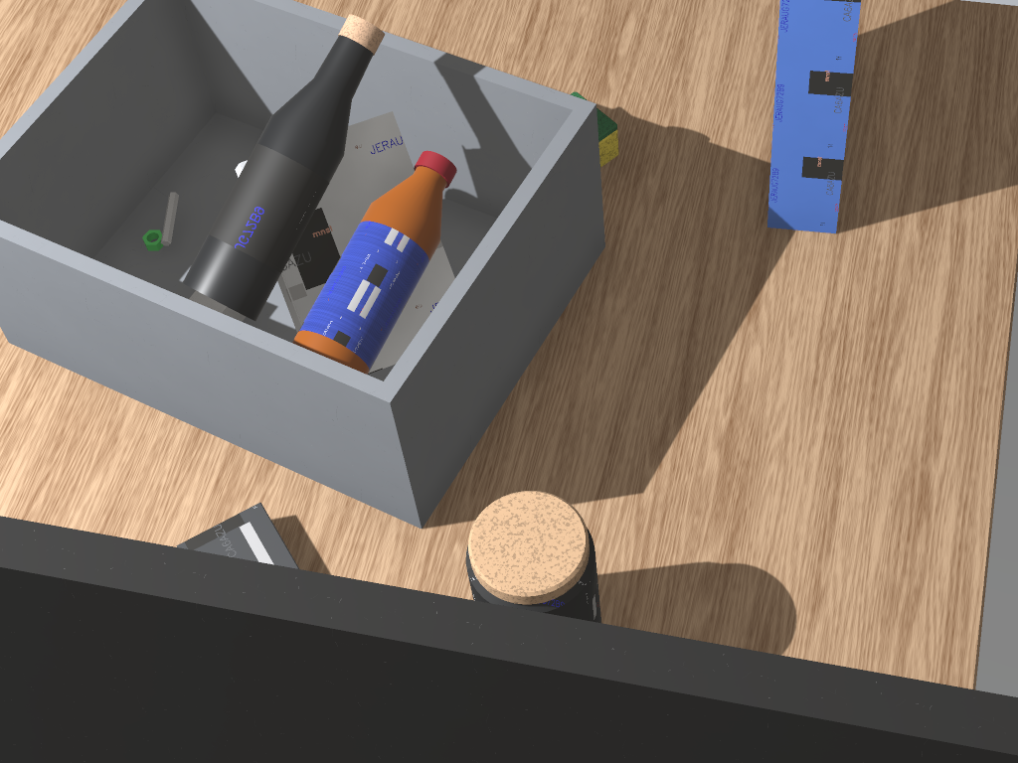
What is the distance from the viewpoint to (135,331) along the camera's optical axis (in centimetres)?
128.9

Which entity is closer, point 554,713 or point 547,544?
point 554,713

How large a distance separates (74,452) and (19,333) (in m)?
0.116

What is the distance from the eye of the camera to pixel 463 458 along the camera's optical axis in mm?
1330

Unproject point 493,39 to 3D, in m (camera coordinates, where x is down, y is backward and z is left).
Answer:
(-0.313, -1.594, 0.014)

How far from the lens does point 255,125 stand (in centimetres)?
155.0

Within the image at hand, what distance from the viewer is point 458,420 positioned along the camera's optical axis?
129.1 cm

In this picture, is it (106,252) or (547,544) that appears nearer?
(547,544)

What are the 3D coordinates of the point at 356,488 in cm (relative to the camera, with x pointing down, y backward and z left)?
(8.0, -130.8, 11.5)

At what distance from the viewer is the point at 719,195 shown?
1466 mm

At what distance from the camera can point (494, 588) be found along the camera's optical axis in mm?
1120

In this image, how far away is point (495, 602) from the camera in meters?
1.132

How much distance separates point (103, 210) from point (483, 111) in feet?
1.133

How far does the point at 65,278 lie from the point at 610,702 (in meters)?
0.795

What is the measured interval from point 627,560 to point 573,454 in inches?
4.00

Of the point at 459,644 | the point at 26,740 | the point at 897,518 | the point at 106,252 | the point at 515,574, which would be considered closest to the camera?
the point at 459,644

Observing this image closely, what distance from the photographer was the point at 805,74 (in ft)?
4.228
